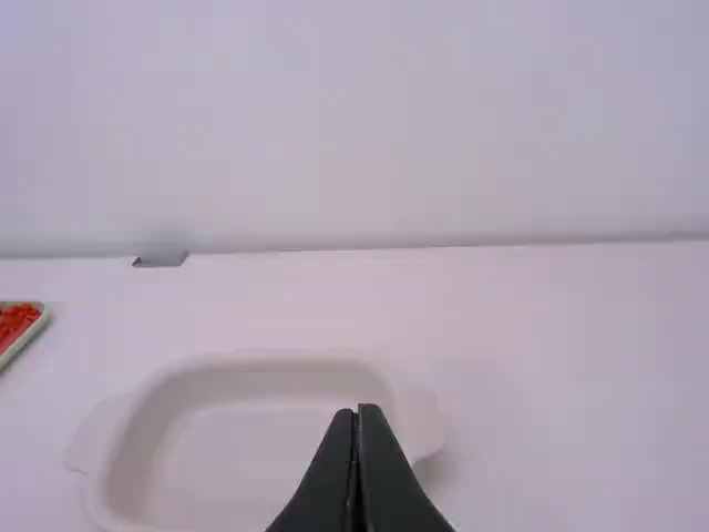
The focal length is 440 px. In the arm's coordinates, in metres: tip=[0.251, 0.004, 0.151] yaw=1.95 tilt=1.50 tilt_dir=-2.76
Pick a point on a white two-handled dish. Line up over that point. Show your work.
White two-handled dish: pixel (207, 449)
Spot straight below the gripper: below the picture
Error right in the picture ≈ -0.113 m
Error up in the picture ≈ 0.142 m
Picture right, in the arm's axes = (cos(yaw), sin(yaw)) = (cos(1.95), sin(1.95)) = (-0.370, 0.929)
Picture up, in the arm's axes = (-sin(yaw), cos(yaw)) = (-0.929, -0.370)
Move = error right × picture right + error up × picture up = -0.113 × (-0.370, 0.929) + 0.142 × (-0.929, -0.370) = (-0.090, -0.158) m
Goal = tip + move = (0.251, 0.004) + (-0.090, -0.158) = (0.161, -0.154) m
Length of the move = √((-0.090)² + (-0.158)²) = 0.182 m
Already lined up (within 0.02 m)? 0.182 ≥ 0.02, so no
